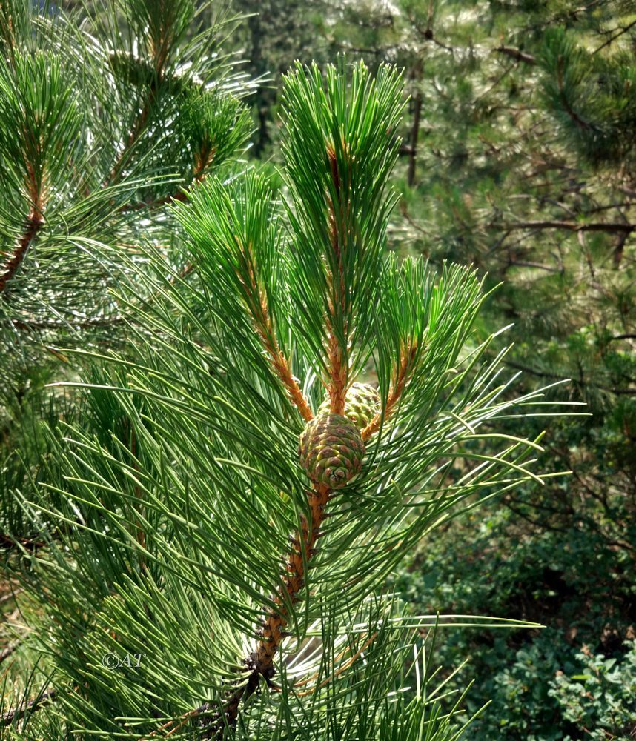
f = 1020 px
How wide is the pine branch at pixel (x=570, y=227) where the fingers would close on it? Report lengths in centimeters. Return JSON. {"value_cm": 2.9}
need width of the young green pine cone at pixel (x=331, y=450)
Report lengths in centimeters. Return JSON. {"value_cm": 6.7}
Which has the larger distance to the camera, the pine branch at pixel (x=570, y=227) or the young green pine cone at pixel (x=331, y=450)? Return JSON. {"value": "pine branch"}
